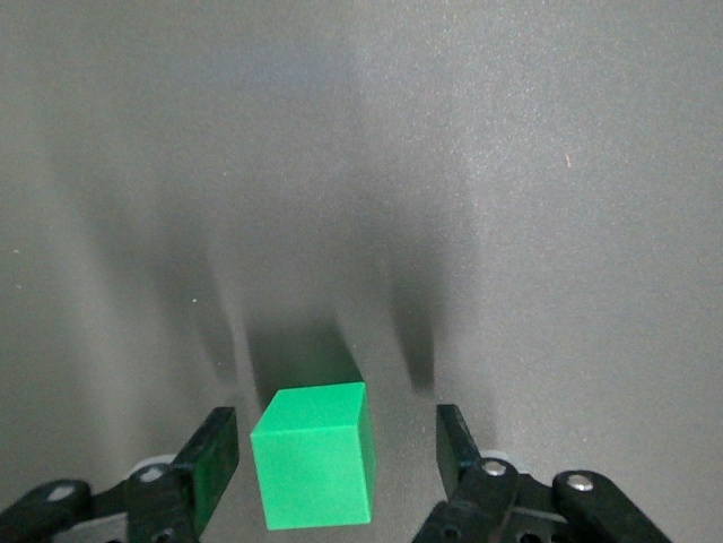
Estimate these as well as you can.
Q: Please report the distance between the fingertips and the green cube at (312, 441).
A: The green cube at (312, 441) is 2.8 cm away.
